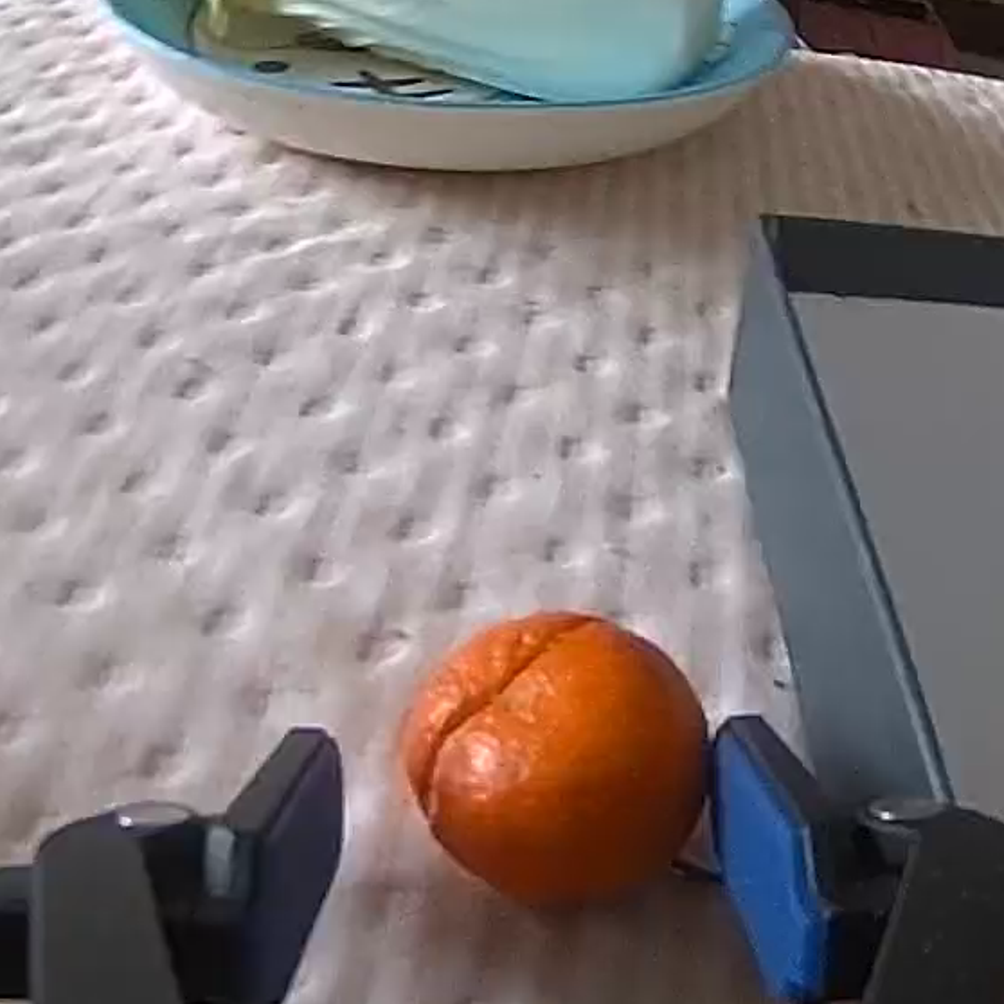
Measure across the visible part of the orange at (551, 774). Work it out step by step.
Actual size: about 3.7 cm
Edge pixels: (551, 612), (551, 907)
Size in the image = 907 - 612 = 295 px
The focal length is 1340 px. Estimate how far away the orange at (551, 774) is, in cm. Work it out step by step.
Depth = focal length * actual size / size in the image = 1340 * 3.7 / 295 = 16.8 cm
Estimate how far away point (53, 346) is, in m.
0.27
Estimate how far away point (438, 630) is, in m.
0.21
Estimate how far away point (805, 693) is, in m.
0.20
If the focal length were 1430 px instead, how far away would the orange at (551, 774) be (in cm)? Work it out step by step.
Depth = focal length * actual size / size in the image = 1430 * 3.7 / 295 = 17.9 cm
